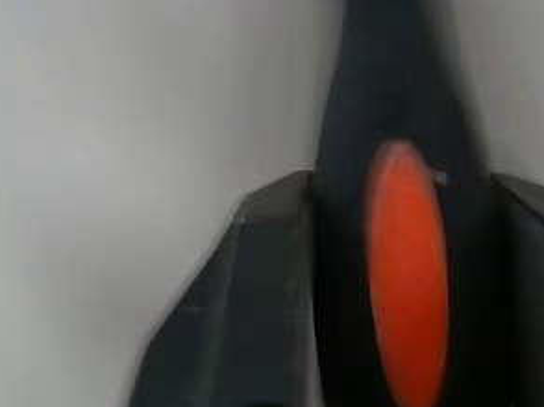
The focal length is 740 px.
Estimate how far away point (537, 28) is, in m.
0.10
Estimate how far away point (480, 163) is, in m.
0.09
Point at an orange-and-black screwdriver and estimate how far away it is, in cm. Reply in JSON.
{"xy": [408, 252], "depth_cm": 8.5}
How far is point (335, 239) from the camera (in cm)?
8.8
